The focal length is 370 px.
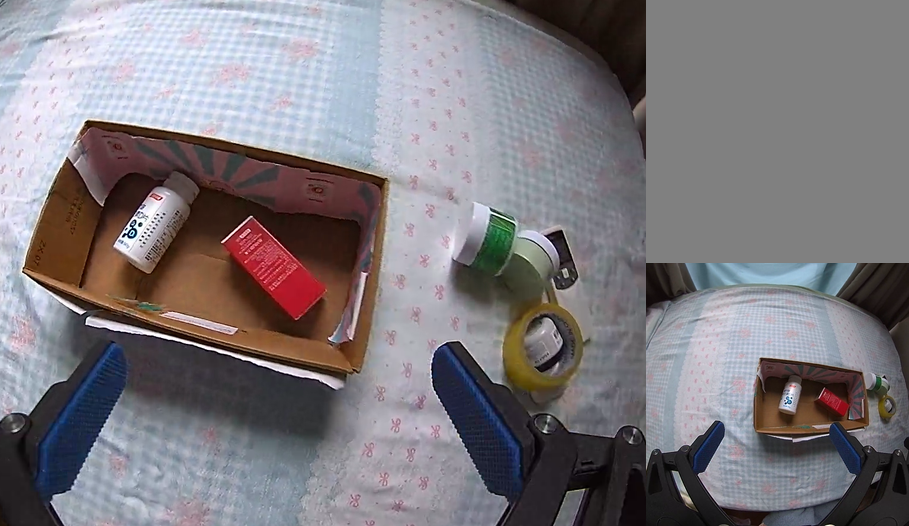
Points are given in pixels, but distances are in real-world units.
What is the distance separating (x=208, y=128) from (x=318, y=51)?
0.203 metres

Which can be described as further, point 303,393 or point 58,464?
point 303,393

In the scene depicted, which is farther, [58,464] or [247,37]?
[247,37]

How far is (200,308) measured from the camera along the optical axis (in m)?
0.340

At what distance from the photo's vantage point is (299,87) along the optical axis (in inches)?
17.07

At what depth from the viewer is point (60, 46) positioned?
0.413m

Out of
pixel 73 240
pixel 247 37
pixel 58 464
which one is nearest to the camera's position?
pixel 58 464

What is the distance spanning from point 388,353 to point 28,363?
0.393 metres

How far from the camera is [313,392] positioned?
0.338 meters

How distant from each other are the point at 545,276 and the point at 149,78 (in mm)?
551

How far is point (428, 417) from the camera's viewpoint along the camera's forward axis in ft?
1.117

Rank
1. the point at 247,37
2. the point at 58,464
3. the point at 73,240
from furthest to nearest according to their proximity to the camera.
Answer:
the point at 247,37, the point at 73,240, the point at 58,464

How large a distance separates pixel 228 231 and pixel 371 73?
301mm

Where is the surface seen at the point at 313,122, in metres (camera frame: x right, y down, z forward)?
(-0.009, -0.170, 0.420)

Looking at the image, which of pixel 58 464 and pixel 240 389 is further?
pixel 240 389

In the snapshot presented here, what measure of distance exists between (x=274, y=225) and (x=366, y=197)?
98 millimetres

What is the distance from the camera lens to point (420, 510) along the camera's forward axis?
322 millimetres

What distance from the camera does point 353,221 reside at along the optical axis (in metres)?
0.372

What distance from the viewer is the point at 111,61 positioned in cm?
41.1

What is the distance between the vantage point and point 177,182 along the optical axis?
334 mm

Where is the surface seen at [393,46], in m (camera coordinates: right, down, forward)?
(0.117, -0.323, 0.480)

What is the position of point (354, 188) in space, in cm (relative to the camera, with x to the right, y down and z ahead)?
(2.9, -6.7, 32.5)

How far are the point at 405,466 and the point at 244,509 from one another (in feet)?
0.550
